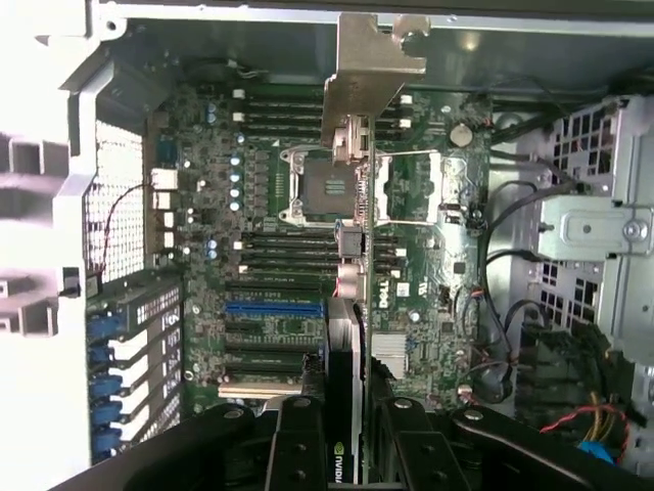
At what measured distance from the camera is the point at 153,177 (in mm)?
346

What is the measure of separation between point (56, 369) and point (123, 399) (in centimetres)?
19.0

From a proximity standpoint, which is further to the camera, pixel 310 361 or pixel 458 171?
pixel 458 171

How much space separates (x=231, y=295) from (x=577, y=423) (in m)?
0.31

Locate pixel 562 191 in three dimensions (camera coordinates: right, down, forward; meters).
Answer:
(0.184, -0.045, 0.310)

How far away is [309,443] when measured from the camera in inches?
3.33

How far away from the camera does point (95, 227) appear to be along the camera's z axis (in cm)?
26.7

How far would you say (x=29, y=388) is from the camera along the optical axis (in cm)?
41.8

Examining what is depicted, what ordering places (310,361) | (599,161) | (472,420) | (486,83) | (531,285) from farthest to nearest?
1. (531,285)
2. (486,83)
3. (599,161)
4. (310,361)
5. (472,420)

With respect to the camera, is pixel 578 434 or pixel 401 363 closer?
pixel 578 434

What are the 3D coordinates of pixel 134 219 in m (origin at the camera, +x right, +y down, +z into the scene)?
(-0.156, -0.025, 0.326)

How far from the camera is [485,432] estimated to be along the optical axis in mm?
92

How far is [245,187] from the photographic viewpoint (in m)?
0.38

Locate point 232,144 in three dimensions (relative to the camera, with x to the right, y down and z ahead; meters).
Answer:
(-0.087, -0.098, 0.372)

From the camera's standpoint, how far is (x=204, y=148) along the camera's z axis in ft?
1.22

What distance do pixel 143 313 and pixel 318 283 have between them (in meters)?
0.15

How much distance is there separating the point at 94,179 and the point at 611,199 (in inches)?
14.04

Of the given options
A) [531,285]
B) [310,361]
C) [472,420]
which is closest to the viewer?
[472,420]

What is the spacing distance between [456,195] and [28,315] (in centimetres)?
41.6

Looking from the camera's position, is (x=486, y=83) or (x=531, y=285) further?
(x=531, y=285)

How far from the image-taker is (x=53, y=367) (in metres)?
0.42

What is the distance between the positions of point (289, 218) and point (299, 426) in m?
0.29

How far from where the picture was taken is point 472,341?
39.2 centimetres
